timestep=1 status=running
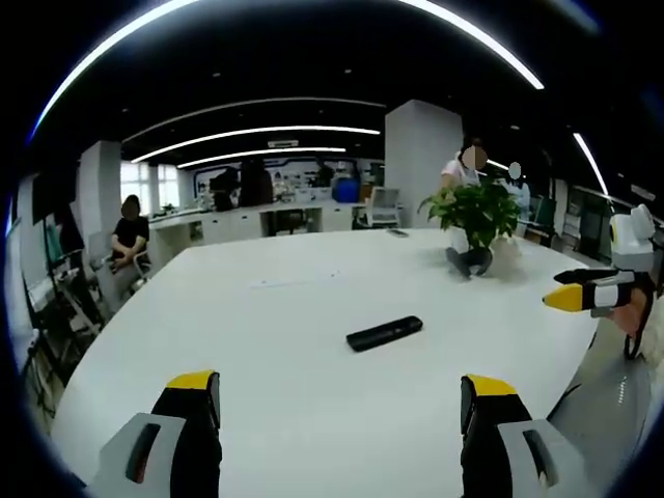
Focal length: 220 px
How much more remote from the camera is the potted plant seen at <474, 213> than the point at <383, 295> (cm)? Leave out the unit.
9.3
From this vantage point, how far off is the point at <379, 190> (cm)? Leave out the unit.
260.9
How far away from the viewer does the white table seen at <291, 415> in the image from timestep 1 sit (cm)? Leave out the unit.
22.8
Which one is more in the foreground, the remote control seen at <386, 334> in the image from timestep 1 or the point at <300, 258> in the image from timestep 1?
remote control seen at <386, 334> in the image from timestep 1
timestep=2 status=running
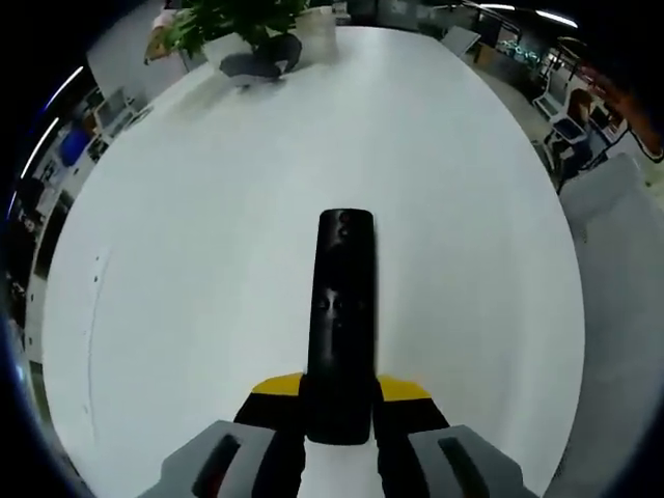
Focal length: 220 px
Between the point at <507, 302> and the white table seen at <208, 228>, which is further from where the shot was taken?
white table seen at <208, 228>
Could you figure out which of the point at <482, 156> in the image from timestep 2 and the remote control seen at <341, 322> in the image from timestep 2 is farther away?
point at <482, 156> in the image from timestep 2
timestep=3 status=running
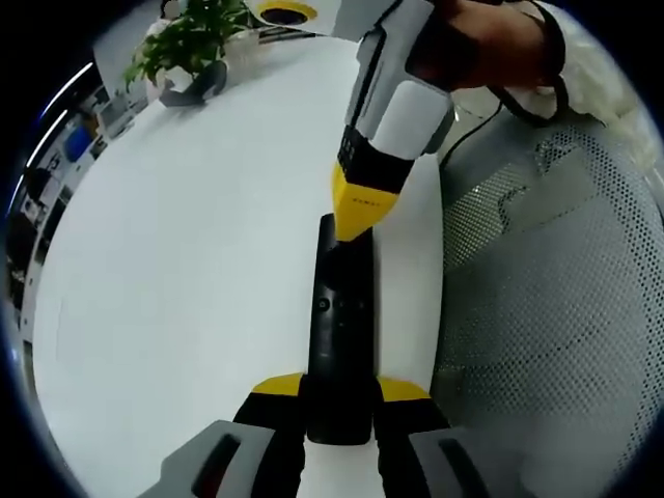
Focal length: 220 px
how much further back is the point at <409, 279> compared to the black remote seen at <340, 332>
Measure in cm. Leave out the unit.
2.4
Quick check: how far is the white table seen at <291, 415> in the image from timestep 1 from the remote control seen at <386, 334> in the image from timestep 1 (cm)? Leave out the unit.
21.4
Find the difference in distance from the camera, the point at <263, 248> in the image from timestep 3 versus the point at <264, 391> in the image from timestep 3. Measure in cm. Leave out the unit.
8.3
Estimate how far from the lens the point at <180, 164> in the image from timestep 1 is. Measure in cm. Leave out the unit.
384.6
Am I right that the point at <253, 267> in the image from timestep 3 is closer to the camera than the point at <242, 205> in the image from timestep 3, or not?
yes
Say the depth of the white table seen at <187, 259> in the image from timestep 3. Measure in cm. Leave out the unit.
16.1
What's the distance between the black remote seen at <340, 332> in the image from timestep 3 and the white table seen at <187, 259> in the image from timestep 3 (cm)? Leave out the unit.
14.8
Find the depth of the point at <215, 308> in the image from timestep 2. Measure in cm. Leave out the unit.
14.5
